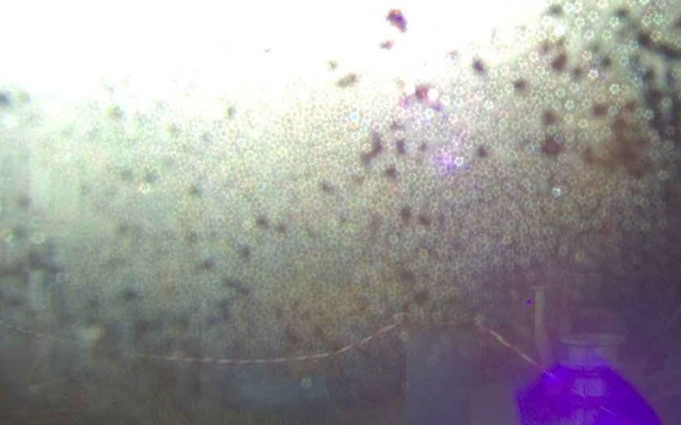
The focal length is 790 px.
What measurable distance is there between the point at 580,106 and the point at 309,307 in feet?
38.5

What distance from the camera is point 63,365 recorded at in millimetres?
7368

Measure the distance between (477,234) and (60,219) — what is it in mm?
8969

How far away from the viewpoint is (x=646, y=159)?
1828 centimetres

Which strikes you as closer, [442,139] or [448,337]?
[448,337]

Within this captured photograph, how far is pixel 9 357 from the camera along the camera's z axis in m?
9.28

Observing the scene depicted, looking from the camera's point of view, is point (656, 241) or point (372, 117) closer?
point (656, 241)

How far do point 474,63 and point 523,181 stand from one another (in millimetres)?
6413

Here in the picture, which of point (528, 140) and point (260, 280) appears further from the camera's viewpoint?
point (528, 140)

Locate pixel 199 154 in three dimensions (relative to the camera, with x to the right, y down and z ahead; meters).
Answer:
(-2.11, -0.87, 12.88)

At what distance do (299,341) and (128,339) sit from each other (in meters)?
2.08

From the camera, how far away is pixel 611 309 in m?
9.13

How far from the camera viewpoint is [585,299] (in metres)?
10.5

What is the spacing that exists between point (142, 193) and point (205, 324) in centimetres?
587

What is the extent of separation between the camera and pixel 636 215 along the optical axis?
60.4ft

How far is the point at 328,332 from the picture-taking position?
738 centimetres

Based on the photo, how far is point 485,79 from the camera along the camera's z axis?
52.8 feet

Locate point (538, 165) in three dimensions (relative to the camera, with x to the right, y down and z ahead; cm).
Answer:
(524, -119, 2041)

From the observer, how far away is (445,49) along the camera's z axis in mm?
14677

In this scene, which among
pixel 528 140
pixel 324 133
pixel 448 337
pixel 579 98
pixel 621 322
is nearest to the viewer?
pixel 448 337

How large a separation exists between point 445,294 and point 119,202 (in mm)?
5554

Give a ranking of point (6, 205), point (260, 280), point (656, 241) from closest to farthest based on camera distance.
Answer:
point (260, 280)
point (6, 205)
point (656, 241)

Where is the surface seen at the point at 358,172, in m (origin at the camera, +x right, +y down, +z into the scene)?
(0.38, -0.74, 15.37)
